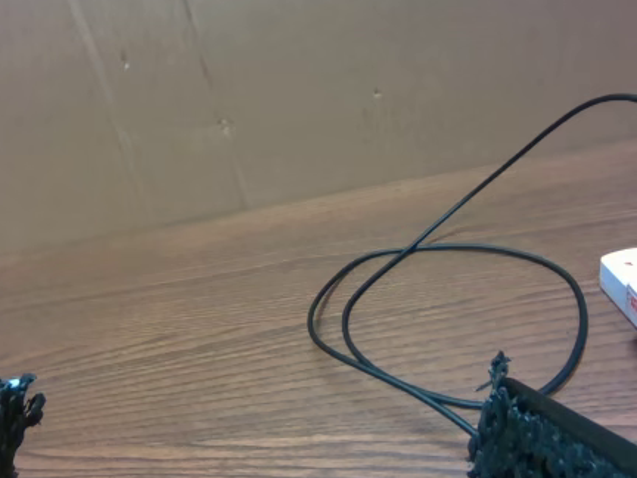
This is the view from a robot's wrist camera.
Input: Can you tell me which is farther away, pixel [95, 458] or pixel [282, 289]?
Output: pixel [282, 289]
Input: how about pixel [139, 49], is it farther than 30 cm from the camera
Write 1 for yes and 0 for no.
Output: 1
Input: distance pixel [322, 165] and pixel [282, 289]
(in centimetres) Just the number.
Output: 21.5
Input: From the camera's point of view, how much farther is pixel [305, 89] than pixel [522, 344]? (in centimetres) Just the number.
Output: 23.0
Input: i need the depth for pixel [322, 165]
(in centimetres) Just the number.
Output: 61.7
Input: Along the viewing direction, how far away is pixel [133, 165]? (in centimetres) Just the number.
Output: 62.7
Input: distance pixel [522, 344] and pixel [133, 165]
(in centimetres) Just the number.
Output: 51.1
